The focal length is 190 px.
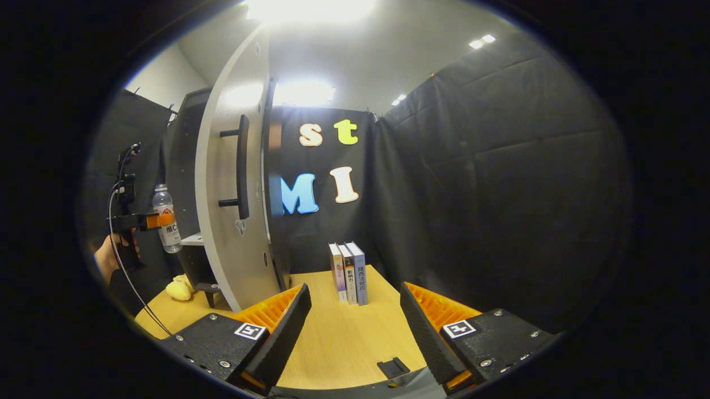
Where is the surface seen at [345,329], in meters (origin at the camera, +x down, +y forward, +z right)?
(0.192, 0.179, -0.012)

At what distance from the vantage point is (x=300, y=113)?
45.1 cm

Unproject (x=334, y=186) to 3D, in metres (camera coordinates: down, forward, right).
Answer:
(-0.039, 0.458, -0.052)

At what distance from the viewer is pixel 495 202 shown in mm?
206

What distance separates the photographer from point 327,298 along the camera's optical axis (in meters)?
0.257

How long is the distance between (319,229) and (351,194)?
127 mm

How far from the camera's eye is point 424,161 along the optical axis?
1.114 ft

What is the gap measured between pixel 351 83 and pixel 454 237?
3.154 ft

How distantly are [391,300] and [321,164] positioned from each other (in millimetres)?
384

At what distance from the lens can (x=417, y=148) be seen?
353 mm

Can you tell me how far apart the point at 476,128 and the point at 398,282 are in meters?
0.407

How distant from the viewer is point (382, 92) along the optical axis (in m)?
0.898

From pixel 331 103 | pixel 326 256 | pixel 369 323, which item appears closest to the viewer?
pixel 369 323

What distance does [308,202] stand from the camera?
17.02 inches

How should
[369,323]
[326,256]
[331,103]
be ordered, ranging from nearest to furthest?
1. [369,323]
2. [326,256]
3. [331,103]

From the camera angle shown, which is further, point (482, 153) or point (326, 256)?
point (326, 256)

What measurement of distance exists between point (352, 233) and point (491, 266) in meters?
0.328

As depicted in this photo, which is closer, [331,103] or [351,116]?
[351,116]

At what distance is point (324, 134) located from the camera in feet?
1.551

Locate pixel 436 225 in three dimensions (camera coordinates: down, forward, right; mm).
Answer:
(56, 323, 157)

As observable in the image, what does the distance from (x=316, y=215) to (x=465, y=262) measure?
0.346 metres

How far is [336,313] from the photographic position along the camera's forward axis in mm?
216
